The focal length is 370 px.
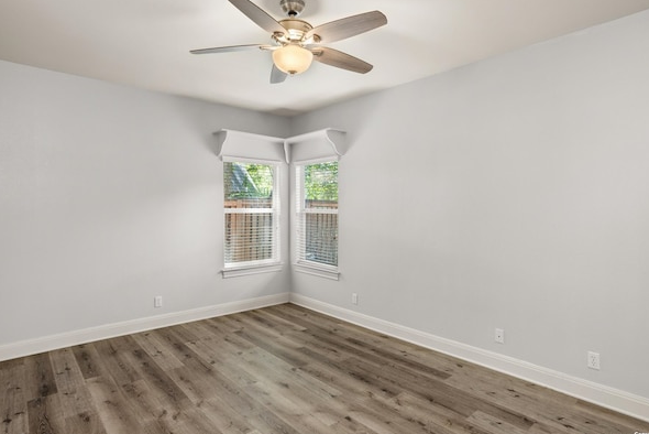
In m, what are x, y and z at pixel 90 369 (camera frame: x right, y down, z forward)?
(-1.93, 1.26, 3.11)

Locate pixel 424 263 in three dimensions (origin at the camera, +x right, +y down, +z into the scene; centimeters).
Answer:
(98, 46, 362)

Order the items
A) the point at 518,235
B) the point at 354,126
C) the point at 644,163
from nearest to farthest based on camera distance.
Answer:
the point at 644,163, the point at 518,235, the point at 354,126

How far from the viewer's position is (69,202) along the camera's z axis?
3606 millimetres

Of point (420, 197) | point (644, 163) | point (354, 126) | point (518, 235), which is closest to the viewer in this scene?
point (644, 163)

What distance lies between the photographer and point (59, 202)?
355cm

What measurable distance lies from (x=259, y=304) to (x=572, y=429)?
3.62 metres

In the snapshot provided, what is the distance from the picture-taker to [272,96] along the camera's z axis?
423 centimetres

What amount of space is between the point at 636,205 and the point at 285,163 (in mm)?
3898

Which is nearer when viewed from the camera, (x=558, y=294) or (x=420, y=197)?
(x=558, y=294)

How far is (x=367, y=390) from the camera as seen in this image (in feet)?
8.97

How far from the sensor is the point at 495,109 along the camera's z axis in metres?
3.08

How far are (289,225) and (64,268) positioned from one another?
8.73ft

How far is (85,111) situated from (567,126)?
4285mm

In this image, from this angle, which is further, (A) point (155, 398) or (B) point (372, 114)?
(B) point (372, 114)

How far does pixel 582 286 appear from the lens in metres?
2.62

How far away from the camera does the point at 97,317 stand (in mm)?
3774

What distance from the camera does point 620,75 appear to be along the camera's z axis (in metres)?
2.43

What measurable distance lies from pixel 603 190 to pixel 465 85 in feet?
4.64

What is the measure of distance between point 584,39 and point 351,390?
9.93 feet

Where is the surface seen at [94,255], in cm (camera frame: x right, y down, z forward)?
(-231, 38, 375)

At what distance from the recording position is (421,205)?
12.0 feet

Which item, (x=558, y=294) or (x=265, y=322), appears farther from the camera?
(x=265, y=322)
